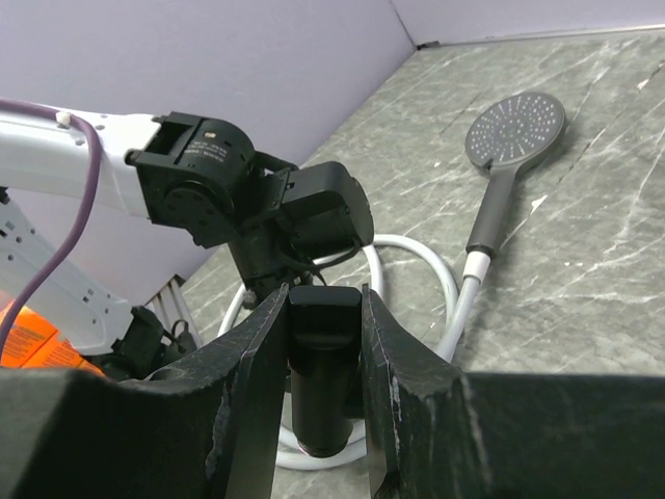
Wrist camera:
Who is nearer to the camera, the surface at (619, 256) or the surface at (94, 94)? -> The surface at (619, 256).
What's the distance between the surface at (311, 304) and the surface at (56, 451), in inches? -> 4 inches.
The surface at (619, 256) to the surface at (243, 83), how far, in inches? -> 27 inches.
